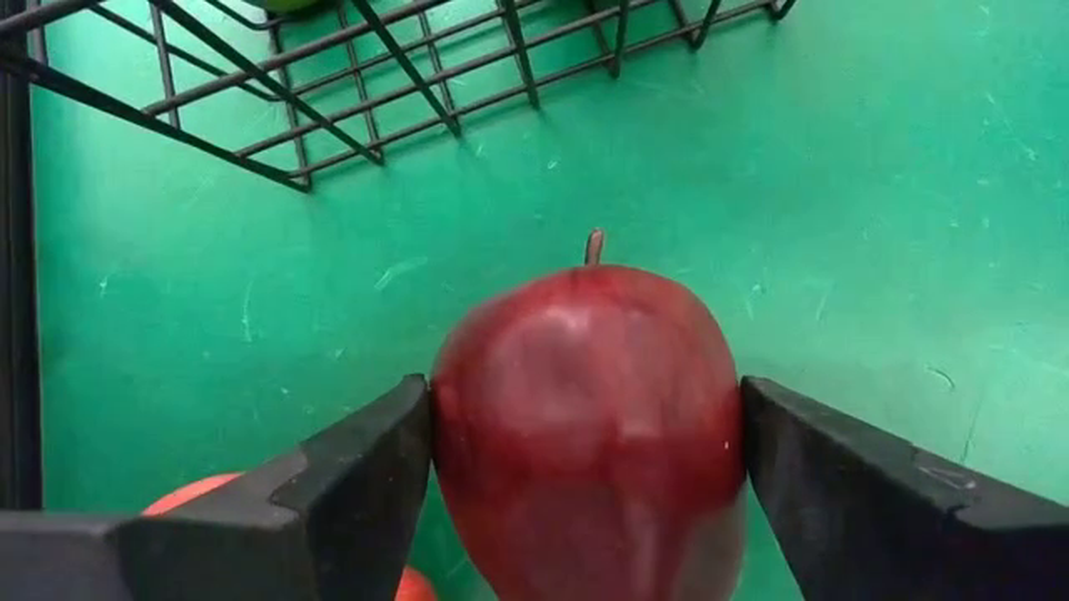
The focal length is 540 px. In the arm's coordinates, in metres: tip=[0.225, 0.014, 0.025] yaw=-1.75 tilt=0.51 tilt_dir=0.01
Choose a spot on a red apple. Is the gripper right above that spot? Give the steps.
Red apple: at (588, 406)
Going straight down, the gripper lands at: (589, 399)
Offset right in the image: about 0.001 m
Offset up in the image: about -0.001 m
Image right, in the arm's axes = (cos(yaw), sin(yaw)) = (cos(-1.75), sin(-1.75)) = (-0.178, -0.984)
Image up, in the arm's axes = (-sin(yaw), cos(yaw)) = (0.984, -0.178)
Move = offset right * image right + offset up * image up = 0.001 * (-0.178, -0.984) + (-0.001) * (0.984, -0.178) = (-0.001, -0.001) m
Goal = tip + move = (0.225, 0.014) + (-0.001, -0.001) = (0.224, 0.013) m
Distance to move = sqrt((-0.001)^2 + (-0.001)^2) = 0.001 m
Lined up (within 0.02 m)? 0.001 < 0.02, so yes
